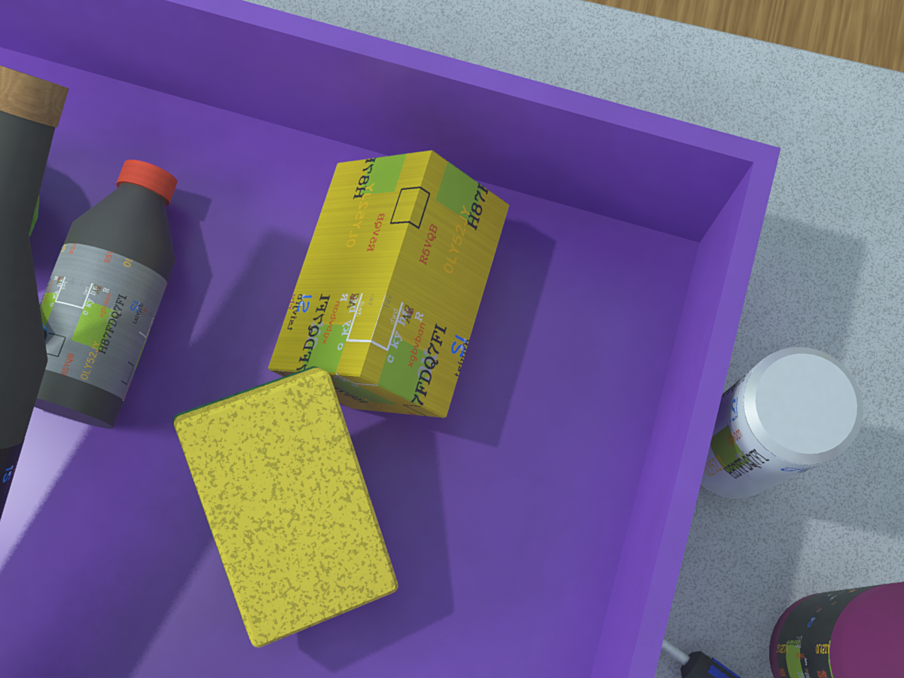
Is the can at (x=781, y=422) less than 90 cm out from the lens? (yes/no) Yes
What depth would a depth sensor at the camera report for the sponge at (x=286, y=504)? ~56 cm
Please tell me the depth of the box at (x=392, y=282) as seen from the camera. ~57 cm
